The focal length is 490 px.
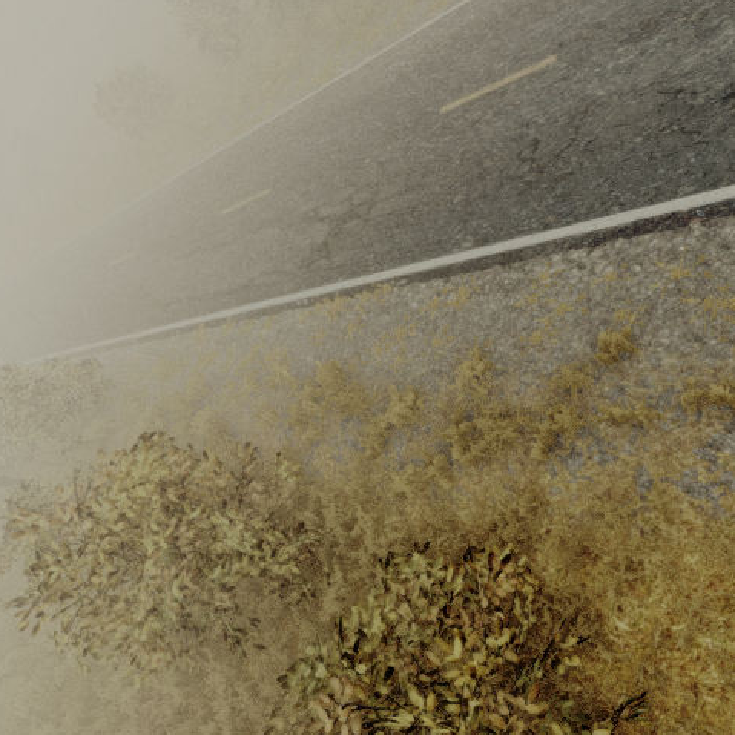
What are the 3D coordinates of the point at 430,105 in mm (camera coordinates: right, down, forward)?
(1269, -5323, 10238)

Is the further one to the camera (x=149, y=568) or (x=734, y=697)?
(x=149, y=568)

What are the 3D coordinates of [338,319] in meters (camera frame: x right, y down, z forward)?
(-0.57, -0.90, 9.49)

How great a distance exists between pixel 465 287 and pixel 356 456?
316 cm

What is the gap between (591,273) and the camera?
6.64m

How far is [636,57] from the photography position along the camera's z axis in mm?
7465

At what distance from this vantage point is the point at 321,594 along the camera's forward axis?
6914 millimetres

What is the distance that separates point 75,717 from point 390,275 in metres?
9.75

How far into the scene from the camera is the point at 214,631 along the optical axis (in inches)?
292

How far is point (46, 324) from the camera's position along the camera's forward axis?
2114 cm

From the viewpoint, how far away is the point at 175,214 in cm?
1692

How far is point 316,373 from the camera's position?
8988 mm

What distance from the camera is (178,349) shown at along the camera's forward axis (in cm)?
1303

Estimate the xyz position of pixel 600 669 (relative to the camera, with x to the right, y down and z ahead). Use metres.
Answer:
(2.33, 3.04, 4.84)

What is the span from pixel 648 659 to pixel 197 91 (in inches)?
974

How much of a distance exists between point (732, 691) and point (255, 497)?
6.34m

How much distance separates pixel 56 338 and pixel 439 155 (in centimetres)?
1747

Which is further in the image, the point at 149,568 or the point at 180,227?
the point at 180,227

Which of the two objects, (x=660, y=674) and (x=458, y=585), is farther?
(x=660, y=674)

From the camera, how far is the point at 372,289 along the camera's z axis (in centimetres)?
914

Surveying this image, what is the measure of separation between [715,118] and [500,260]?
9.89 ft

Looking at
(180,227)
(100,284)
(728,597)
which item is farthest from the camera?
(100,284)

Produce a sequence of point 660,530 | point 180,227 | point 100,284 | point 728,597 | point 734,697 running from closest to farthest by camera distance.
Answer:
point 734,697
point 728,597
point 660,530
point 180,227
point 100,284
